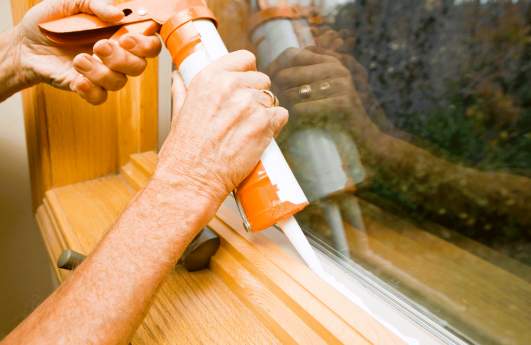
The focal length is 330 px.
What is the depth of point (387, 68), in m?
0.297
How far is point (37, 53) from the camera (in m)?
0.457
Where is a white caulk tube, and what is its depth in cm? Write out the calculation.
Location: (271, 169)
Edges: (178, 14), (313, 254)
Size in the image = √((313 − 178)² + (254 − 14)²) = 275 px
Real size ≈ 27.0 cm
Depth = focal length × real size / size in the image = 330 × 27.0 / 275 = 32.4 cm
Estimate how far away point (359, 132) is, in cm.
33.8
